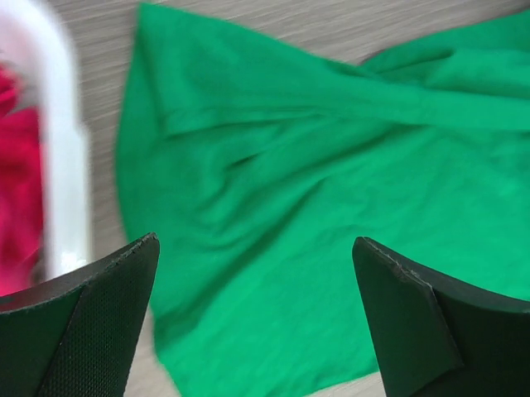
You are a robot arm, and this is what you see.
(1) You're trying to reach the white basket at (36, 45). Move left or right?
Solution: That's left.
(2) Straight-line distance, gripper fingertips to the green cloth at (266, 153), in mm?
Solution: 131 mm in a straight line.
(3) Going 26 mm along the direction the fingers point: short of the white basket still? (yes/no)
Solution: yes
